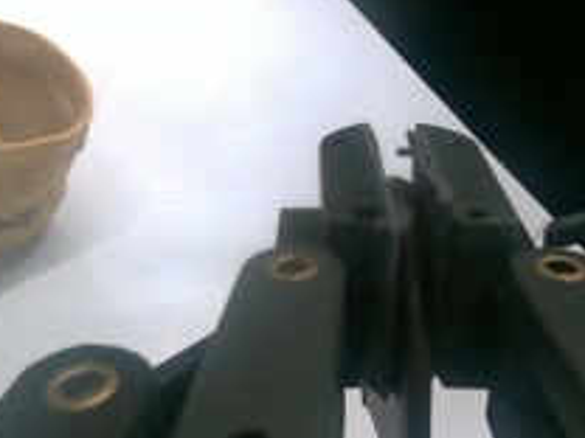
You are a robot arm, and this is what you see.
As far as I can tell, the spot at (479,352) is 8.9 centimetres from the camera.
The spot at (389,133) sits 51.3 centimetres from the camera.
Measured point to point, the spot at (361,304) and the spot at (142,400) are 3.9 centimetres apart.
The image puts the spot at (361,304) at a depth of 9.1 centimetres.
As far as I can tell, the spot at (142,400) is 6.2 centimetres from the camera.
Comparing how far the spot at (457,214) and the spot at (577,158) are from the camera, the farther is the spot at (577,158).
